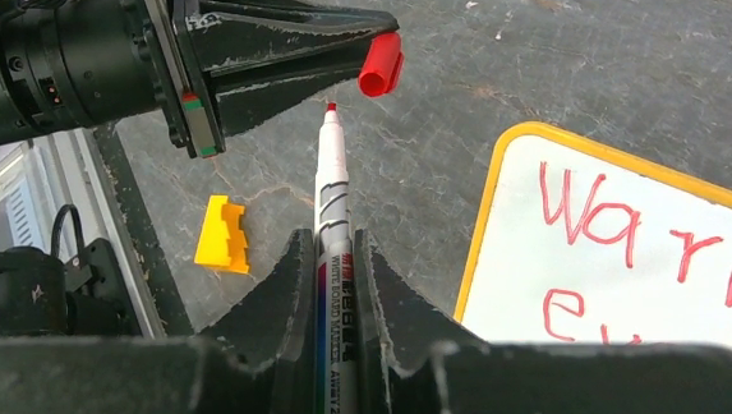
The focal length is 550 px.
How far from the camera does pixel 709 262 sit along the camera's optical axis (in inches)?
9.38

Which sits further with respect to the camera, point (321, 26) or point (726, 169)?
point (726, 169)

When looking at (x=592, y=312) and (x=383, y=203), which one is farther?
(x=383, y=203)

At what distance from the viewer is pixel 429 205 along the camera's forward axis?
1.500ft

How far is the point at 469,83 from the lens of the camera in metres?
0.482

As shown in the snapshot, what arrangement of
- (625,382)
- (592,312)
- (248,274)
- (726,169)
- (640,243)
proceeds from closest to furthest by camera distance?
(625,382)
(640,243)
(592,312)
(726,169)
(248,274)

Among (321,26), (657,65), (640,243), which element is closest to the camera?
(321,26)

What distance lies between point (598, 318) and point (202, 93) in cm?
21.9

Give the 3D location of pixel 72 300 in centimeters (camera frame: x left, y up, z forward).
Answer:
(25.4, -8.1, 46.8)

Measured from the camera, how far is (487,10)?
501 millimetres

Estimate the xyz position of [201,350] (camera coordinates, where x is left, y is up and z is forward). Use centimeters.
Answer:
(1.0, -0.9, 3.3)

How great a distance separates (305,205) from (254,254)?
0.213 ft

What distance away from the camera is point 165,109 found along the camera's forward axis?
224 mm

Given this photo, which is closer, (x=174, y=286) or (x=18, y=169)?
(x=174, y=286)

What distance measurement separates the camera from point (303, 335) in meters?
0.080

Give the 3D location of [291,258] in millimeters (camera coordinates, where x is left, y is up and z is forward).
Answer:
(16, -11, 116)

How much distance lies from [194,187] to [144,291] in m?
0.113

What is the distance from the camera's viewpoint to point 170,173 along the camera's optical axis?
1.877ft

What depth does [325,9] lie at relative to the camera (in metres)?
0.234

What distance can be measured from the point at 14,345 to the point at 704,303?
274mm

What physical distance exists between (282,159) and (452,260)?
0.194m

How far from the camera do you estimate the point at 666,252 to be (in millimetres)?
248
